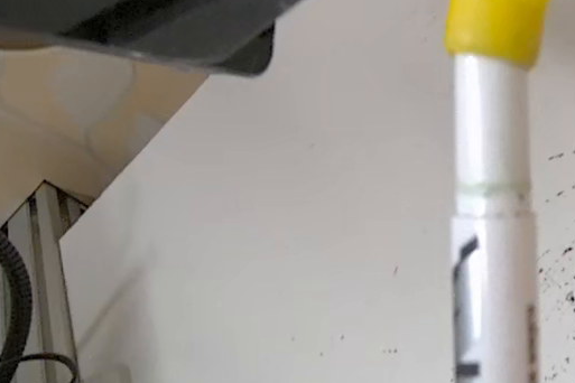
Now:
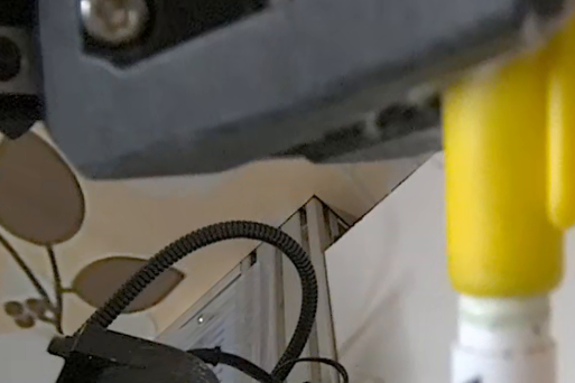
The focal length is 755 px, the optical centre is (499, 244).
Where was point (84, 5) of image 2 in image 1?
moved
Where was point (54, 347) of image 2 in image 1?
out of view
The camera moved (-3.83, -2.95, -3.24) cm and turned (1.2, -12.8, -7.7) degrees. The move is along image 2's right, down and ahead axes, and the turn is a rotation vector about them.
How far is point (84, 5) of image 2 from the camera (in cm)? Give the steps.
In image 1: it moved, so can't triangulate
Estimated depth ~ 8.5 cm
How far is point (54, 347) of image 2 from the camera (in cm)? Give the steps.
In image 1: out of view, so can't triangulate
Estimated depth ~ 33.9 cm
